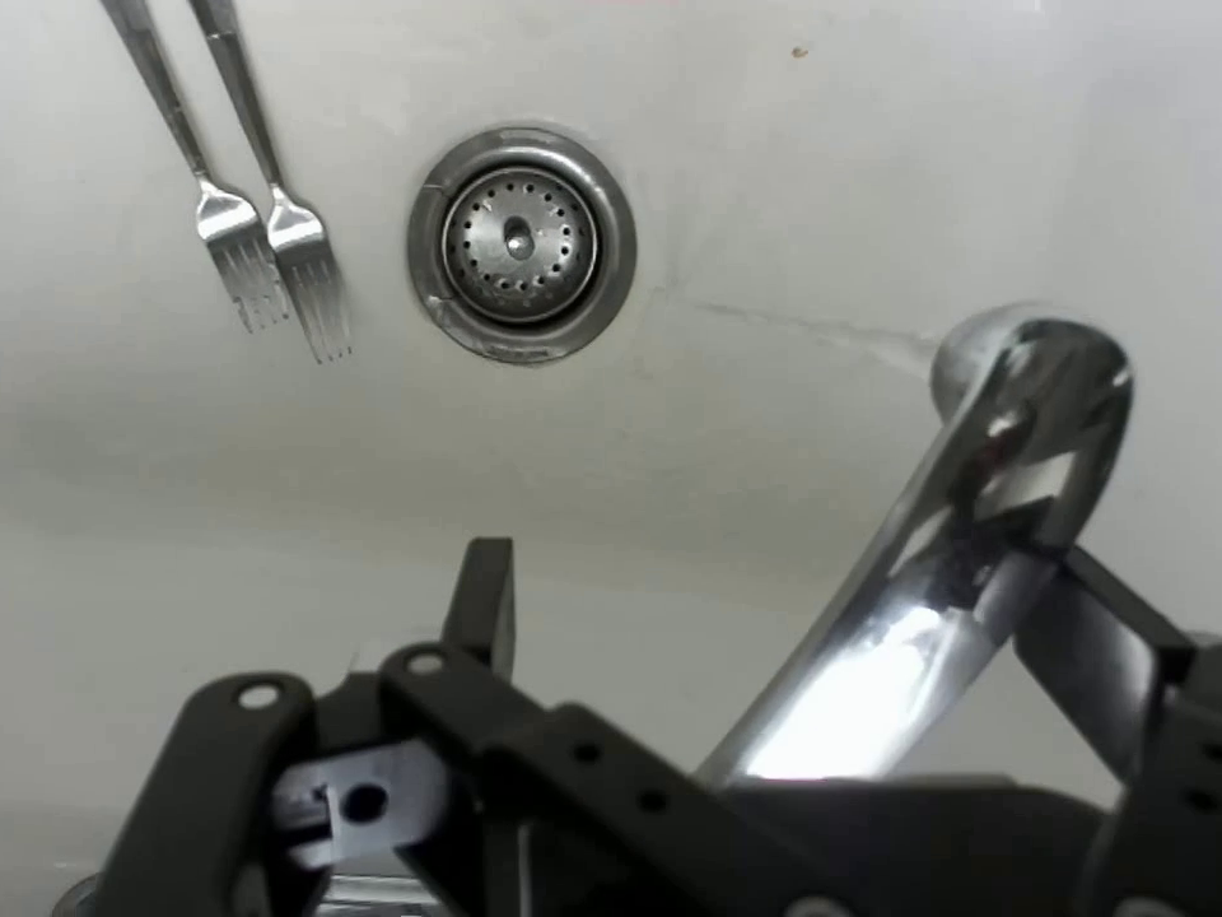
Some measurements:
object width the drain seen at (x=518, y=220) - 11.2 centimetres
the spout compared to the drain seen at (x=518, y=220), nearer - the spout
